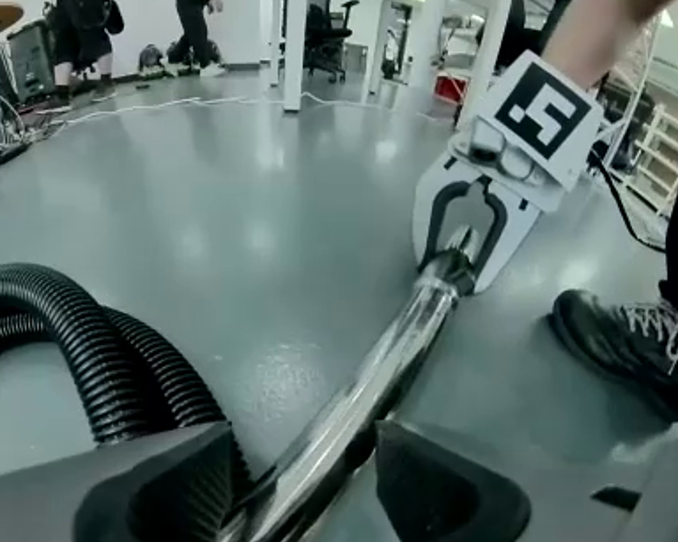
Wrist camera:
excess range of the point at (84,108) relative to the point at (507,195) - 34 inches
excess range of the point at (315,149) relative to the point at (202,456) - 20 inches
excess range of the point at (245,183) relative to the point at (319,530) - 12 inches
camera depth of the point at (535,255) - 15 inches
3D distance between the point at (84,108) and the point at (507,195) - 82 inches
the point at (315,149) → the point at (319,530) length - 25 inches
